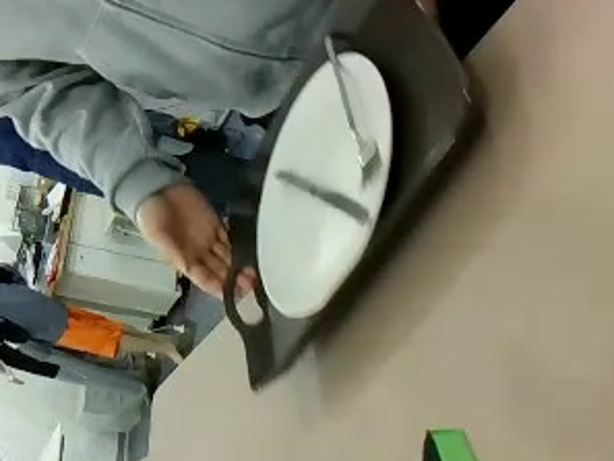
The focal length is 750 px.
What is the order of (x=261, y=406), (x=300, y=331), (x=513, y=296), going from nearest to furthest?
(x=513, y=296), (x=300, y=331), (x=261, y=406)

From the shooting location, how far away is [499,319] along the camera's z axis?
19.75 inches

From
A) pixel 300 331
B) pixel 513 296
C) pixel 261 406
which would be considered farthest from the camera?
pixel 261 406

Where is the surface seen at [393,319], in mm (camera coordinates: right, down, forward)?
(74, 75, 631)

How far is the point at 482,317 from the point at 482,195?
0.304 ft

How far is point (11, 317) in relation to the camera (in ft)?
13.620

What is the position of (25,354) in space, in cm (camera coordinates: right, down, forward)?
(-179.3, 79.5, 453.1)

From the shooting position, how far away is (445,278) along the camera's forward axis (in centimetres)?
57.4

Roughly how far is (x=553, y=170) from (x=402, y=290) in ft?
0.623

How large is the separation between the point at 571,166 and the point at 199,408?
75.3 cm

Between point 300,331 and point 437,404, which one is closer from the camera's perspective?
point 437,404

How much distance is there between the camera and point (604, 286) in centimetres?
41.6

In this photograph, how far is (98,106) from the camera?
864mm

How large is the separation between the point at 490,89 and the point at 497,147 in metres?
0.053

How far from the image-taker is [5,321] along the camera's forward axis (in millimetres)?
4169

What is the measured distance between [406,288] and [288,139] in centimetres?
25.9

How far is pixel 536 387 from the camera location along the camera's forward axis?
17.70 inches

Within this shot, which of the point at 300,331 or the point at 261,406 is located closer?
the point at 300,331

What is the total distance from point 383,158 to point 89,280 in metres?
4.155

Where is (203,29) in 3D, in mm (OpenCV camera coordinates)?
(-108, -217, 784)

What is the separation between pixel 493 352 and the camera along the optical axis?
1.639ft

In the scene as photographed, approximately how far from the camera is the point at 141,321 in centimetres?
480.0
